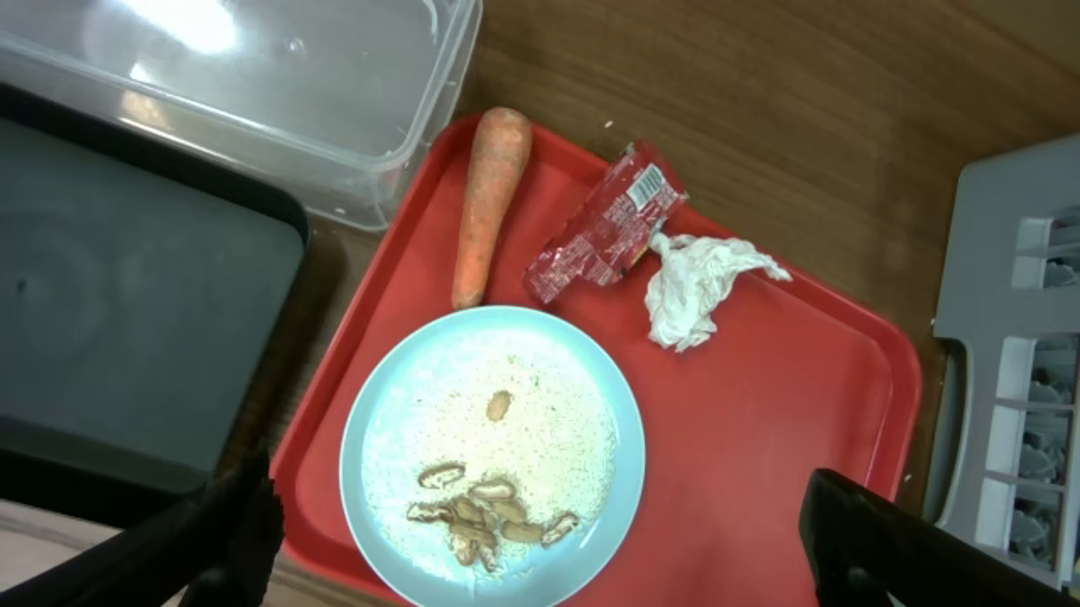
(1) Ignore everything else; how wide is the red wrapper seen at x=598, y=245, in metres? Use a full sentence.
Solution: The physical width of the red wrapper seen at x=598, y=245 comes out to 0.051 m.
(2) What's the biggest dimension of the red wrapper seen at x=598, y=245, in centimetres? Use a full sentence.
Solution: In the real world, the longest dimension of the red wrapper seen at x=598, y=245 is about 12.6 cm.
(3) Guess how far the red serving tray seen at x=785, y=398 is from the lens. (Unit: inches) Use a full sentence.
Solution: From where the picture was taken, the red serving tray seen at x=785, y=398 is about 15.9 in away.
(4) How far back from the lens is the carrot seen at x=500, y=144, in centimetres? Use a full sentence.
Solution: From where the picture was taken, the carrot seen at x=500, y=144 is about 33.0 cm away.
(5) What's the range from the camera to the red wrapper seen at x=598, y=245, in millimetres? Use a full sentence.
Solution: The distance between the lens and the red wrapper seen at x=598, y=245 is 354 mm.
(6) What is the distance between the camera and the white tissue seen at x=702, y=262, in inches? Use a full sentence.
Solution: The white tissue seen at x=702, y=262 lies at roughly 14.4 in from the camera.
